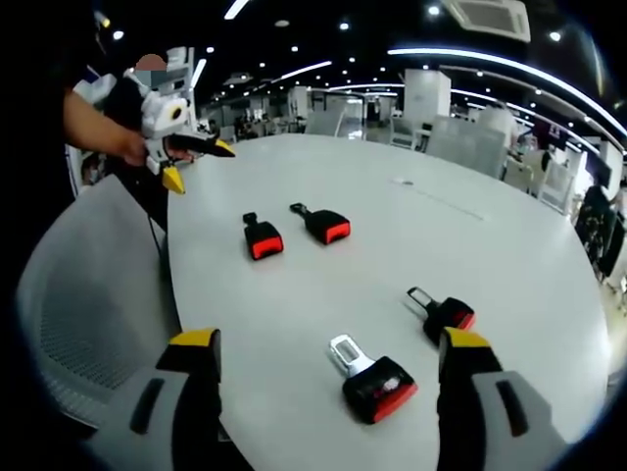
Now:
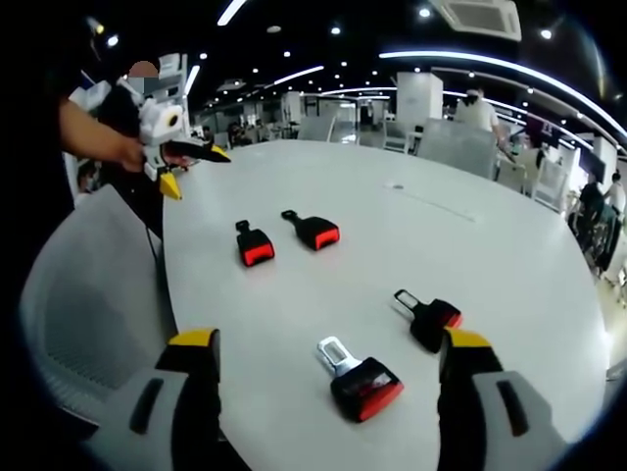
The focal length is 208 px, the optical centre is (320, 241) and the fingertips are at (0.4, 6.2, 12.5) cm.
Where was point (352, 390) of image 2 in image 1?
[366, 391]
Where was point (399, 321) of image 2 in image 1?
[412, 319]
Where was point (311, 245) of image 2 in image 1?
[321, 239]
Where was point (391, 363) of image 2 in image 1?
[405, 363]
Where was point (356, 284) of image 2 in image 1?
[367, 279]
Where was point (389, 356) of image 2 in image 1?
[403, 356]
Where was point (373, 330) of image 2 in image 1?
[386, 328]
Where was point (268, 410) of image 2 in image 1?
[276, 411]
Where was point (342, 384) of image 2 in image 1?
[355, 384]
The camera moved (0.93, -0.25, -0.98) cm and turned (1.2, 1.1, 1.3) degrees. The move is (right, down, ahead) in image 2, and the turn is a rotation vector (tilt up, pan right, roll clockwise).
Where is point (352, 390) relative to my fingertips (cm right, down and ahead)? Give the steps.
In image 1: (366, 391)
Lens distortion: too large to triangulate
Depth by eye ≈ 13.0 cm
Right of the camera ≈ 2.6 cm
Down from the camera ≈ 11.6 cm
From the fingertips = (right, down, depth) - fingertips = (2.6, 11.6, 13.0) - (0.4, 6.2, 12.5) = (2.2, 5.4, 0.5) cm
Would closing now pinch that exact spot? no
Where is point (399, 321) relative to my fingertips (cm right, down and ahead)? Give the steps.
In image 1: (412, 319)
Lens distortion: too large to triangulate
Depth by eye ≈ 21.2 cm
Right of the camera ≈ 9.0 cm
Down from the camera ≈ 9.1 cm
From the fingertips = (right, down, depth) - fingertips = (9.0, 9.1, 21.2) - (0.4, 6.2, 12.5) = (8.6, 2.9, 8.7) cm
Would closing now pinch that exact spot? no
